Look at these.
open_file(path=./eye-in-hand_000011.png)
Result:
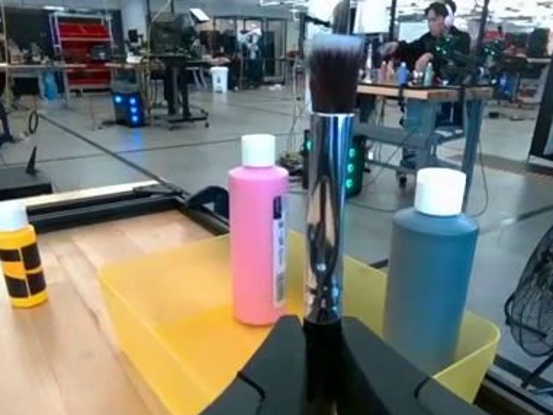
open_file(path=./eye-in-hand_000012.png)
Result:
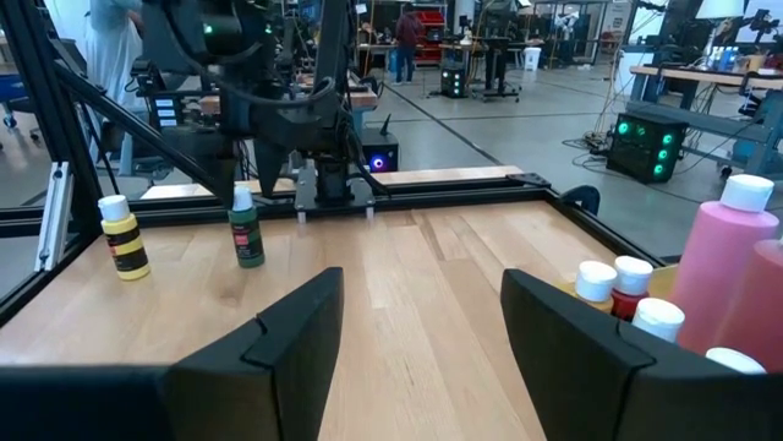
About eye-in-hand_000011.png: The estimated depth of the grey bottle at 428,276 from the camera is twenty-three centimetres.
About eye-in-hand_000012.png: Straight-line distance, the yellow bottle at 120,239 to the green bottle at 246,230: fourteen centimetres.
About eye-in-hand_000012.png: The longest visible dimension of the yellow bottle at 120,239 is ten centimetres.
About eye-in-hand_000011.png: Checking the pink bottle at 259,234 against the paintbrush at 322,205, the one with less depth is the paintbrush.
